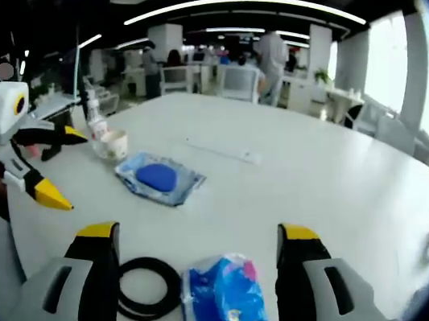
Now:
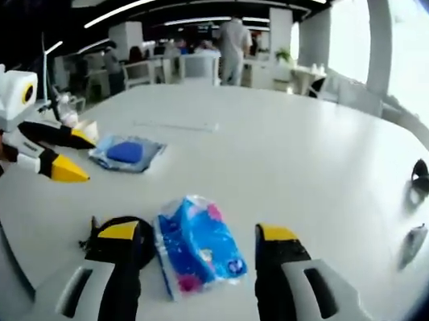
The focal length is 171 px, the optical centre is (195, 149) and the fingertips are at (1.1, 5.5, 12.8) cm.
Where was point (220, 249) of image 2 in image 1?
[249, 311]
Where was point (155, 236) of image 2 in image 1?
[183, 289]
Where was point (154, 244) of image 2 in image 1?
[180, 296]
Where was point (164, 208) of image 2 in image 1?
[198, 263]
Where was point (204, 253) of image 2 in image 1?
[232, 313]
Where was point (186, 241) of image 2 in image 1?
[216, 301]
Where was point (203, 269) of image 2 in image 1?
out of view
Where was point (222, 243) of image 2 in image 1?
[252, 305]
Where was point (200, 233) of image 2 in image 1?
[232, 293]
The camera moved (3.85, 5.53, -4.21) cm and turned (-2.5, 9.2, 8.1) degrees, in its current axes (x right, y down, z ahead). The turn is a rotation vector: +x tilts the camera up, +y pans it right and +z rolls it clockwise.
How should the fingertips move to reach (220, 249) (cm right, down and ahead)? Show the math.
Match in image 1: (249, 311)
Lens distortion: too large to triangulate
Estimated depth ≈ 19.5 cm
Right of the camera ≈ 3.4 cm
Down from the camera ≈ 13.1 cm
Offset = (right, down, depth) - fingertips = (3.4, 13.1, 19.5) - (1.1, 5.5, 12.8) = (2.3, 7.6, 6.7) cm
Between the fingers? no
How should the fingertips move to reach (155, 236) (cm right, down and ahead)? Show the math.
Match in image 1: (183, 289)
Lens distortion: too large to triangulate
Estimated depth ≈ 21.8 cm
Right of the camera ≈ -5.7 cm
Down from the camera ≈ 12.5 cm
Offset = (right, down, depth) - fingertips = (-5.7, 12.5, 21.8) - (1.1, 5.5, 12.8) = (-6.8, 7.0, 9.0) cm
Between the fingers? no
